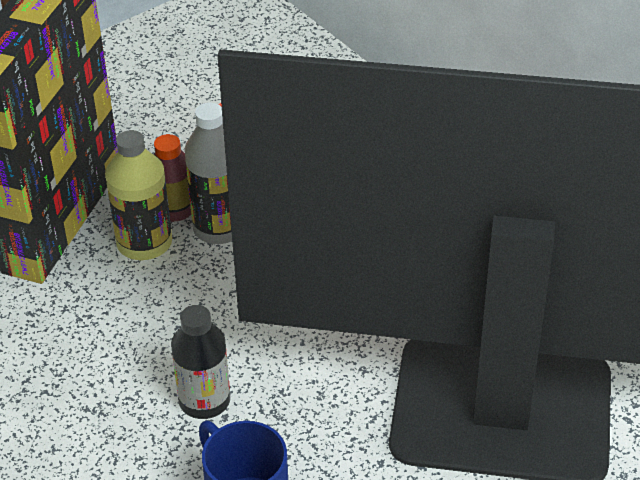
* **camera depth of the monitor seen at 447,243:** 1.33 m
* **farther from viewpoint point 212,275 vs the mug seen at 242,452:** point 212,275
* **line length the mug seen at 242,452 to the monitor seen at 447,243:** 0.29 m
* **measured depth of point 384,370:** 1.54 m
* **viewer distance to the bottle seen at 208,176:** 1.60 m
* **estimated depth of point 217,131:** 1.58 m
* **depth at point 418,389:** 1.50 m
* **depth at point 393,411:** 1.49 m
